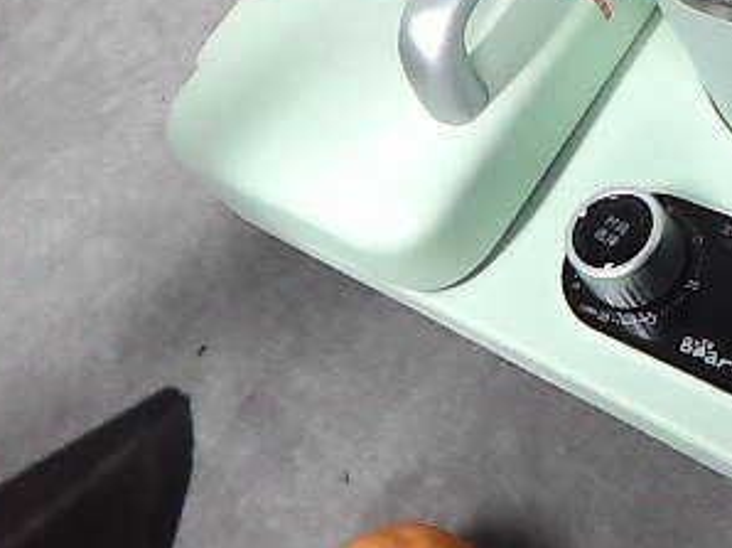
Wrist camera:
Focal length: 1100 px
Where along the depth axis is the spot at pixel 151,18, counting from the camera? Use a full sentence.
The camera is separated from the spot at pixel 151,18 by 0.693 metres.
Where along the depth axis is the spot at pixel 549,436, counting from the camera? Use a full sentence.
The camera is separated from the spot at pixel 549,436 by 0.400 metres.
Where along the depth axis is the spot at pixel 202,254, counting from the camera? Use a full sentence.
The camera is separated from the spot at pixel 202,254 by 0.554 metres.
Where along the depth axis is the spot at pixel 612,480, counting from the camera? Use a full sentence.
The camera is separated from the spot at pixel 612,480 by 0.377 metres.
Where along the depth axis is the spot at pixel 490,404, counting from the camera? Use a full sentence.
The camera is separated from the spot at pixel 490,404 by 0.420 metres.
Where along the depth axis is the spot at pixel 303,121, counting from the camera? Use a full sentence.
The camera is separated from the spot at pixel 303,121 by 0.415 metres.
